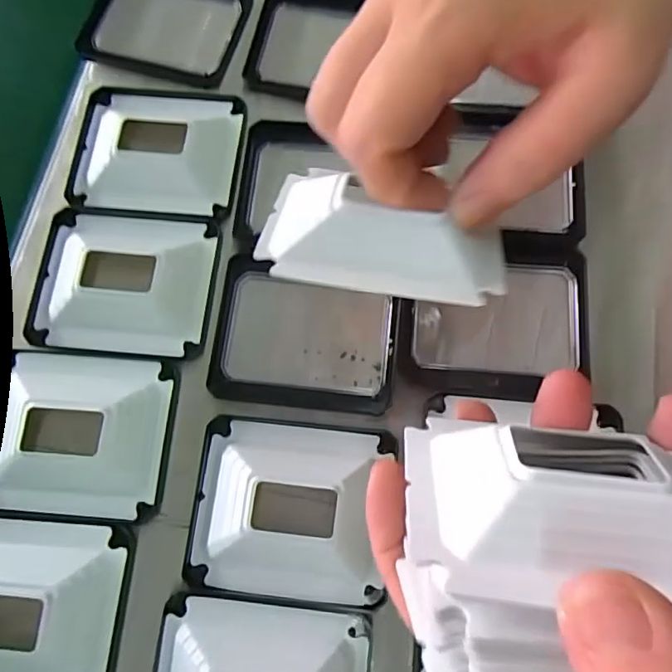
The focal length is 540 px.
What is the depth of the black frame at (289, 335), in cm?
23.6
